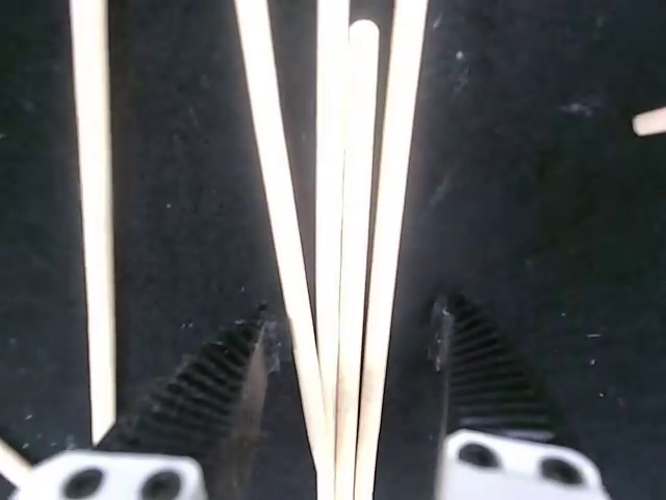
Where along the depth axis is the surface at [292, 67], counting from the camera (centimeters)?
roughly 9.9 cm

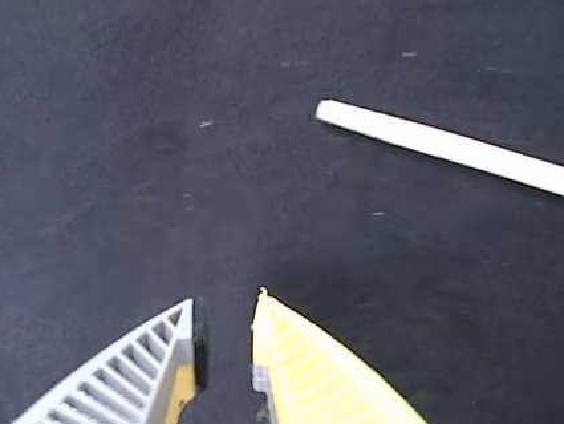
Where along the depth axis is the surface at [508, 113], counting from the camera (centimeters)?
roughly 13.4 cm

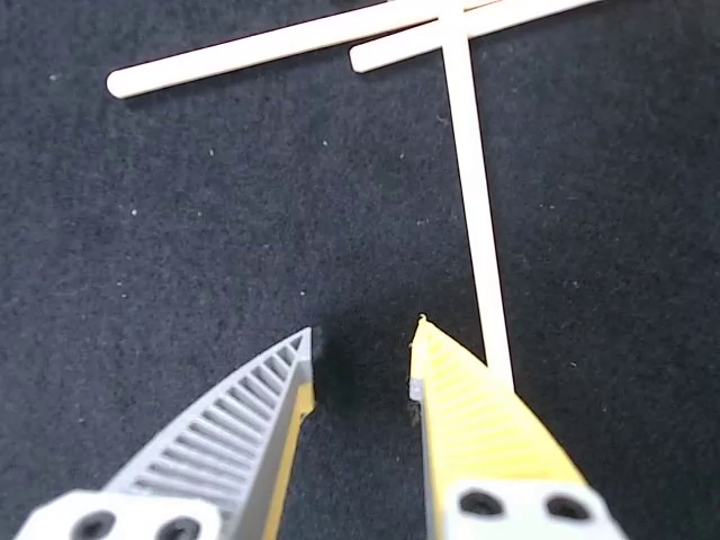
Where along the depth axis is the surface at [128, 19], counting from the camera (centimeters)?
roughly 11.8 cm

